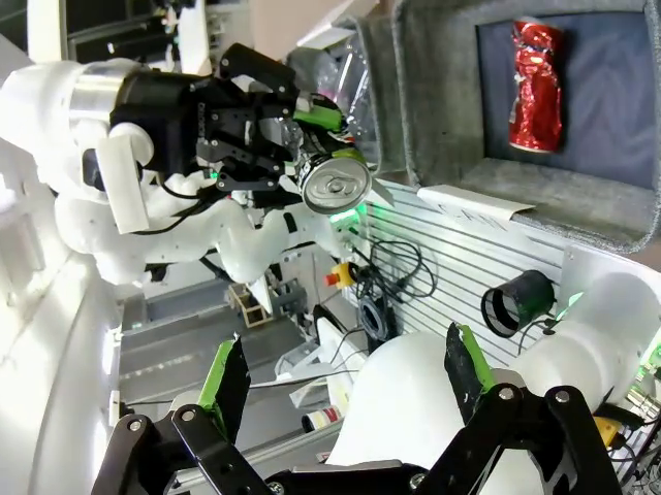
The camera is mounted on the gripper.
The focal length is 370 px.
point (369, 400) distance from viewpoint (meters) = 0.318
farther item, point (367, 291) vs point (109, 388) = point (109, 388)
point (44, 400) farther than point (62, 79) by (meters) = 1.721
depth to point (123, 221) (meters) = 0.249
camera depth of point (153, 397) (meters) = 3.639
direct distance point (109, 388)–point (123, 221) (meters) = 4.299
dist point (44, 400) to point (367, 291) (meters) = 2.475
